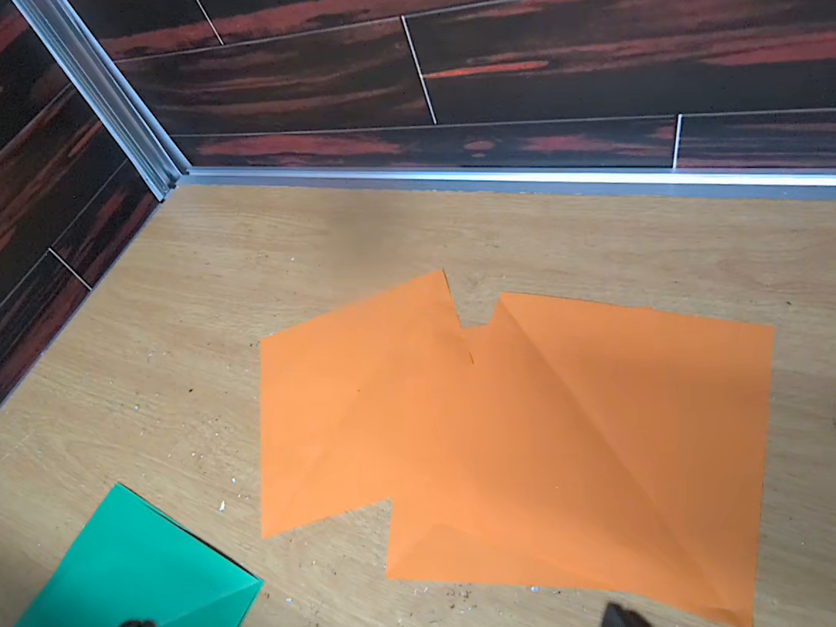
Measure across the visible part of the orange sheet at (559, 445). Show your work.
Physical size: about 34.2 cm
Edge pixels: (281, 406), (761, 475)
Size in the image = sqrt((761 - 281)^2 + (475 - 406)^2) = 485 px
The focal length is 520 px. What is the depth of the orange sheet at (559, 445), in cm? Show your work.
Distance from the camera = focal length * physical size / size in the image = 520 * 34.2 / 485 = 36.7 cm
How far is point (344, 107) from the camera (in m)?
0.577
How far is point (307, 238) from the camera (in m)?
0.583
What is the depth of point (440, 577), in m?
0.335
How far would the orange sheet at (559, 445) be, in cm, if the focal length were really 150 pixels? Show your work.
Distance from the camera = focal length * physical size / size in the image = 150 * 34.2 / 485 = 10.6 cm
